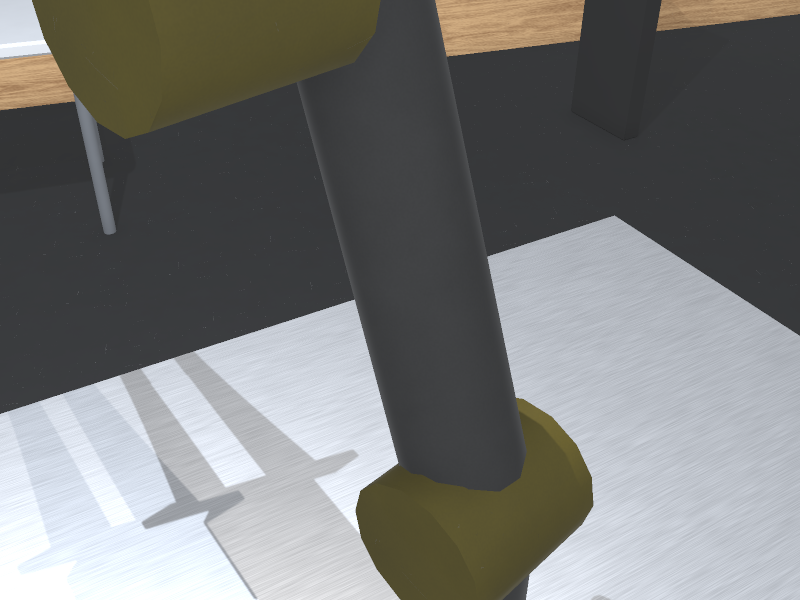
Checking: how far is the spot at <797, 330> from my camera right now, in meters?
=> The spot at <797, 330> sits about 1.75 m away.
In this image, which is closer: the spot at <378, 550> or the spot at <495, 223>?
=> The spot at <378, 550> is nearer.
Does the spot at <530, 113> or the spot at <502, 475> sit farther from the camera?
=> The spot at <530, 113> sits farther back.
